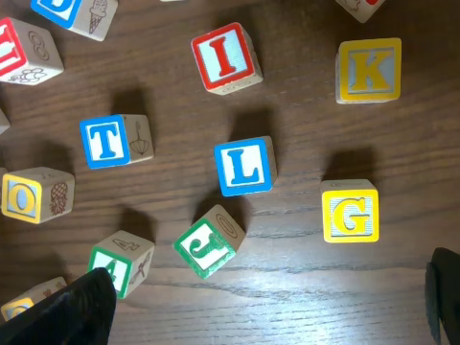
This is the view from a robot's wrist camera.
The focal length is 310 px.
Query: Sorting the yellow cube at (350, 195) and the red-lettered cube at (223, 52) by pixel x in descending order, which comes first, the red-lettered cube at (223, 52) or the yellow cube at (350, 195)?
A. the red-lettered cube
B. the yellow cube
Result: B.
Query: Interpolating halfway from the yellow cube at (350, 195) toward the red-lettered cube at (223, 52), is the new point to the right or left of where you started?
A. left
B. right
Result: A.
